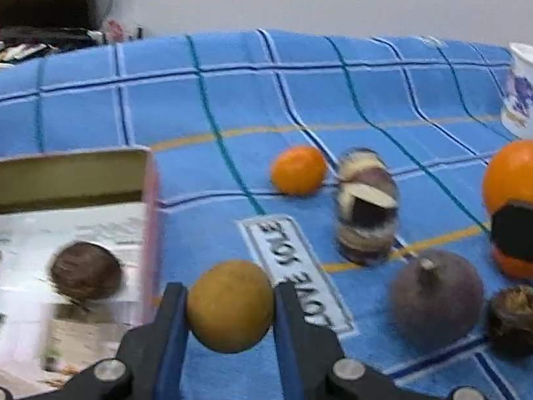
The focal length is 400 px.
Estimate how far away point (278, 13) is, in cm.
134.7
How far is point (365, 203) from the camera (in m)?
0.215
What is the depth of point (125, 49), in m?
0.377
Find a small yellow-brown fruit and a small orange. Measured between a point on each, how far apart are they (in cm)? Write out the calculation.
Small yellow-brown fruit: at (232, 296), depth ≈ 10.6 cm
Small orange: at (297, 170), depth ≈ 27.5 cm
Gap in the image plane ≈ 6.4 cm
Depth gap = 27.5 − 10.6 = 16.9 cm
Straight-line distance = √(gap in the image plane² + depth gap²) = √(6.4² + 16.9²) = 18.1 cm
